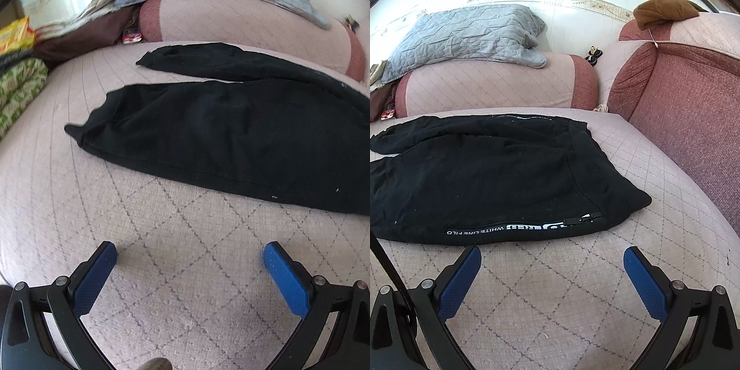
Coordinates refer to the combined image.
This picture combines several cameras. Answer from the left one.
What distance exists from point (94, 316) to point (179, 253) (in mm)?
81

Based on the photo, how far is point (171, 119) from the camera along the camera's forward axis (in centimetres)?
16.4

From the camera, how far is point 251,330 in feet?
0.248

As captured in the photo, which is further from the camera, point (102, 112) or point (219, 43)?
point (219, 43)

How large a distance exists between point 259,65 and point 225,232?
0.767ft

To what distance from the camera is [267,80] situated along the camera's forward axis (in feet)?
0.611

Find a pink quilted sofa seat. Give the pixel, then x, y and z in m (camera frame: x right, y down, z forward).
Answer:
(180, 273), at (-0.003, 0.055, 0.100)

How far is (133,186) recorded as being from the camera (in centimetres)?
13.7

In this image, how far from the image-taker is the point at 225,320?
82 mm

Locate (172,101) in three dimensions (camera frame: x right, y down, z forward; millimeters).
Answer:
(-14, -91, 175)

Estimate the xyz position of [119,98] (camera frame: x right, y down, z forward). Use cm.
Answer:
(-8.0, -10.4, 18.2)

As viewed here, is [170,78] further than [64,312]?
Yes

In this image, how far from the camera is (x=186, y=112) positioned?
167 mm

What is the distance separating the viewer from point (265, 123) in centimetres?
15.1

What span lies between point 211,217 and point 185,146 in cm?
6.4

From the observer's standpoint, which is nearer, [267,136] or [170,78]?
[267,136]

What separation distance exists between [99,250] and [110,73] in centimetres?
33.8

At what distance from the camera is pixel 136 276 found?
0.329 feet
